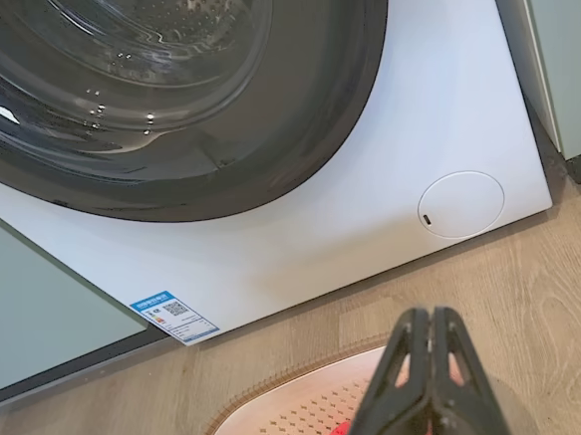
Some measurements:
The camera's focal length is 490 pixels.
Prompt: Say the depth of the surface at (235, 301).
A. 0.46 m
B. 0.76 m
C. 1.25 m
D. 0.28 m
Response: B

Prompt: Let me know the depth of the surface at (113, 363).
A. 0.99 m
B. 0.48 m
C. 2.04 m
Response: A

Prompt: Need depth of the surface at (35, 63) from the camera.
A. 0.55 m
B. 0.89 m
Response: A

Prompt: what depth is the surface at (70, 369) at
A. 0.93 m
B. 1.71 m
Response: A

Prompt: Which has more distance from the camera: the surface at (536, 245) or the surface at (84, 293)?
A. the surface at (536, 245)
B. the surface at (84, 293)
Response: B

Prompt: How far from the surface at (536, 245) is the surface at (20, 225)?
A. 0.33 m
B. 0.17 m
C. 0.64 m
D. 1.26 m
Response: C

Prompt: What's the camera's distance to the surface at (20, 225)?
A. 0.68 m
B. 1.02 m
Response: A

